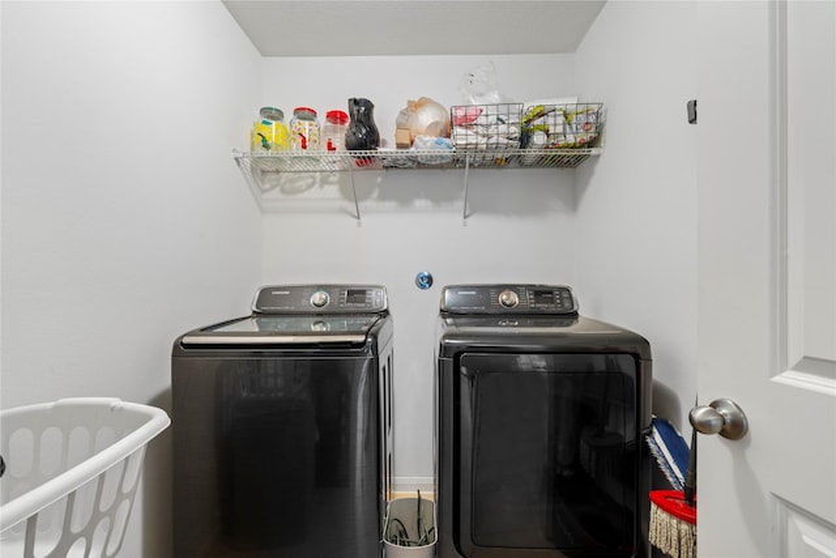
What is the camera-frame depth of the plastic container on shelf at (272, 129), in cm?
191.7
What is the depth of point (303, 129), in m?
1.94
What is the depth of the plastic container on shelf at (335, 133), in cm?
201.2
